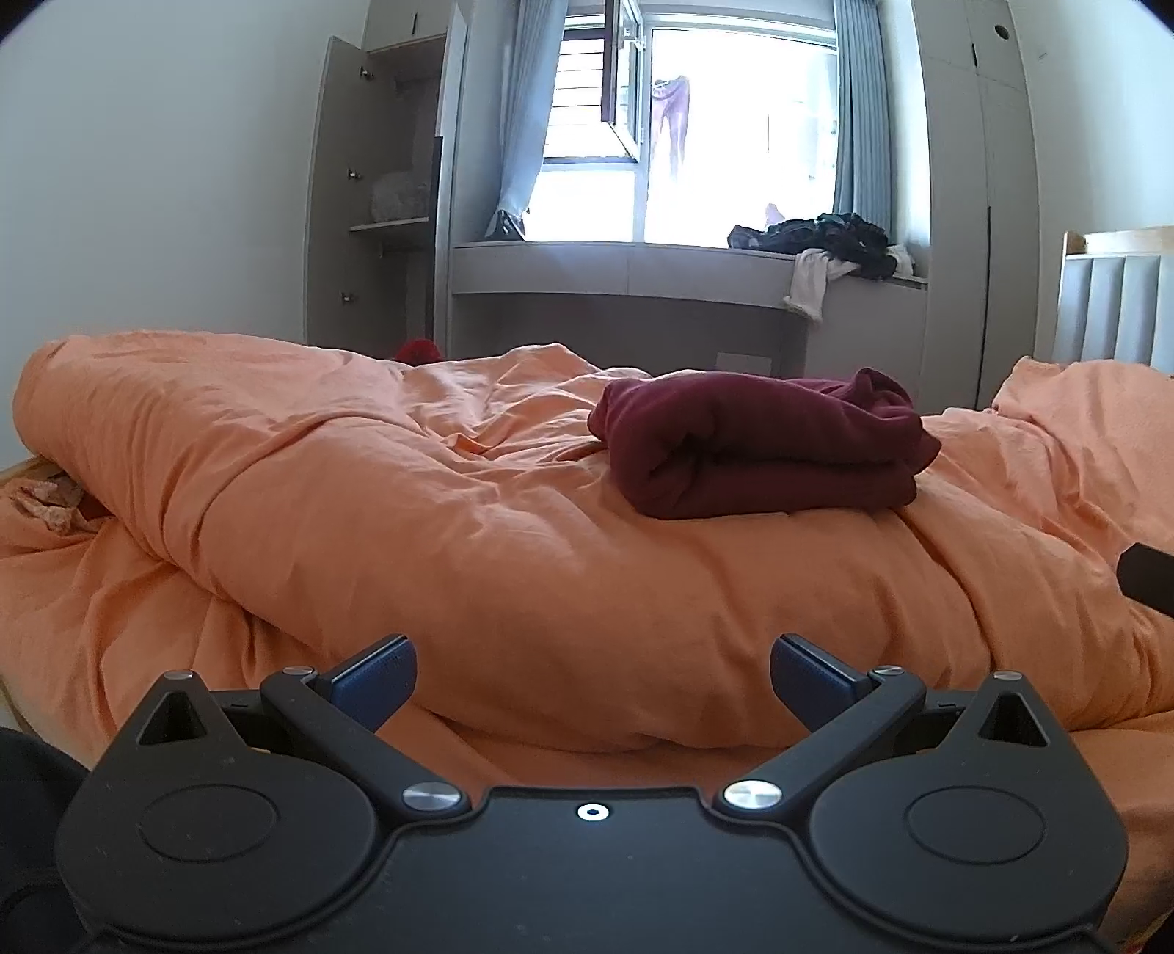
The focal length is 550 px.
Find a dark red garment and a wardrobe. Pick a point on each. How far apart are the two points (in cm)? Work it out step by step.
Dark red garment: at (764, 456), depth ≈ 30.7 cm
Wardrobe: at (382, 199), depth ≈ 202.1 cm
Gap in the image plane ≈ 167.0 cm
Depth gap = 202.1 - 30.7 = 171.4 cm
Total distance = sqrt(gap in the image plane^2 + depth gap^2) = sqrt(167.0^2 + 171.4^2) = 239.3 cm
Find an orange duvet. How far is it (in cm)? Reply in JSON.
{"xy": [441, 529], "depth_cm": 28.1}
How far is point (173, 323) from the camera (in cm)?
125.8
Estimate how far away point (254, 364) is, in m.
0.73
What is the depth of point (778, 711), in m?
0.23
